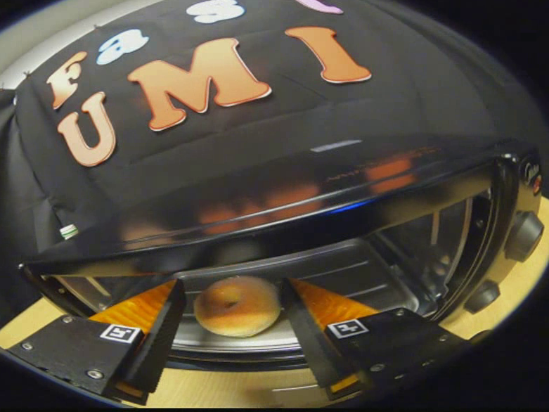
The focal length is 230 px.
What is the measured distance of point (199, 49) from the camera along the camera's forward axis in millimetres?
492

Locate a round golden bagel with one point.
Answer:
[237, 307]

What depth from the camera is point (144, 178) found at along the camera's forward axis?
2.083ft

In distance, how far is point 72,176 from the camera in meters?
0.620

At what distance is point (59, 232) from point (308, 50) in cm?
122.5

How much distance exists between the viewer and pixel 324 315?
0.099 m

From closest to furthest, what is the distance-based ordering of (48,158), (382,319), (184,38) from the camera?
1. (382,319)
2. (184,38)
3. (48,158)

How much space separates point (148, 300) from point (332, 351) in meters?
0.101

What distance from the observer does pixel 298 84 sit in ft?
1.788

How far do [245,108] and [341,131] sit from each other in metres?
0.273

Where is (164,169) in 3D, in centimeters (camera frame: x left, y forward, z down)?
(32.8, 62.6, -12.9)

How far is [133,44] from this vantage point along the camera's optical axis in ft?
1.519

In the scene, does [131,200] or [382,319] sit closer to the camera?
[382,319]

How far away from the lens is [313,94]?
0.556 metres

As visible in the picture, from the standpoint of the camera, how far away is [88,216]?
684mm

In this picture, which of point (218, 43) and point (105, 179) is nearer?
point (218, 43)

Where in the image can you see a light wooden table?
(533,275)

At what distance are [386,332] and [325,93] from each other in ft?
2.098

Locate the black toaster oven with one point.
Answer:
[280,200]

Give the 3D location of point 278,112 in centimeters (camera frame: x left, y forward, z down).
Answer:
(-1.9, 57.5, -28.9)

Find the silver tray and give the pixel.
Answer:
(224, 344)
